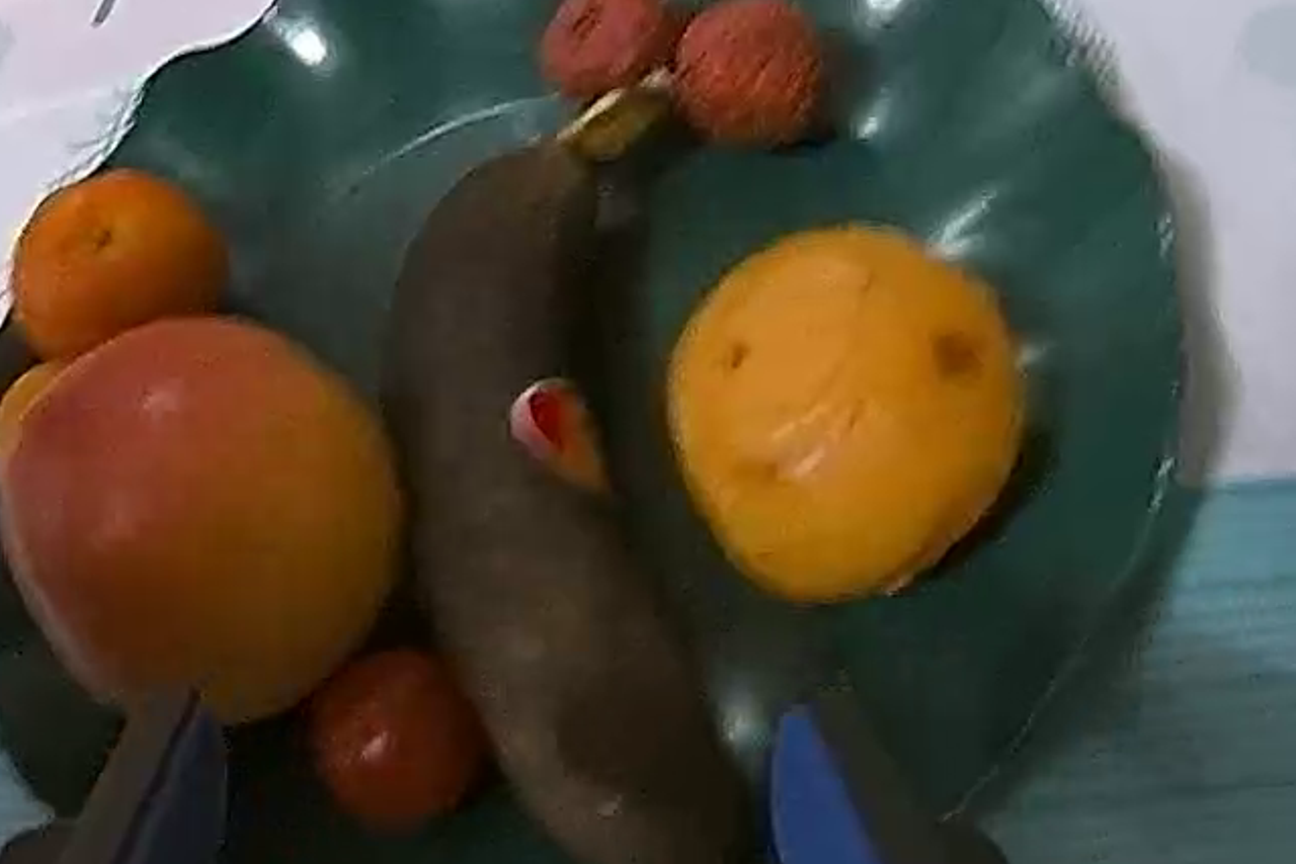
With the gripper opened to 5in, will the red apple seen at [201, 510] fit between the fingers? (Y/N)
Y
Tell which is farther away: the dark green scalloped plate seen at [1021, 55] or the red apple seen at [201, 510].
the dark green scalloped plate
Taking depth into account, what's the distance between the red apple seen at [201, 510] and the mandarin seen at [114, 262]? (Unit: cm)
Roughly 9cm.
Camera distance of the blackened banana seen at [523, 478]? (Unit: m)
It's 0.19m away.
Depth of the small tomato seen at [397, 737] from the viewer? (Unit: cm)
Close to 18cm.
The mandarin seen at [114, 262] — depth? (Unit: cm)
Maybe 24cm.
